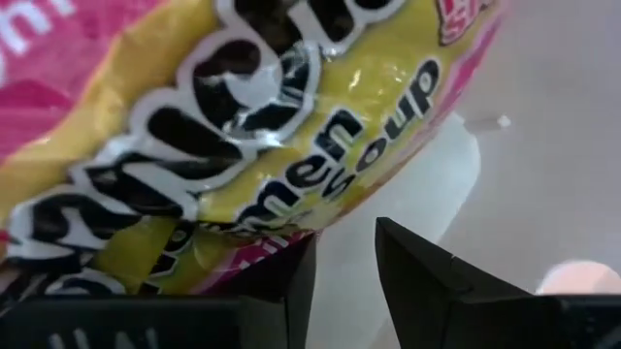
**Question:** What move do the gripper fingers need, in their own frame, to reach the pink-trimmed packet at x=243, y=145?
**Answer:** I'd say 2.2 centimeters left, 4.2 centimeters up and 4.5 centimeters back.

